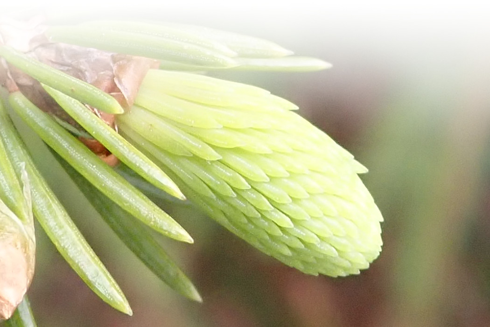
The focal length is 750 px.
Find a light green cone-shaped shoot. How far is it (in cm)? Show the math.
Position in the image: (259, 172)
Edges: (141, 89), (377, 252)
Apparent size = sqrt((377 - 141)^2 + (252 - 89)^2) = 287 px
Real size ≈ 2.0 cm
Distance from the camera = focal length * real size / apparent size = 750 * 2.0 / 287 = 5.2 cm
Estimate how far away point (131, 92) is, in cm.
5.2
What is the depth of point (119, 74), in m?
0.052
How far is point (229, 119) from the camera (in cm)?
5.0
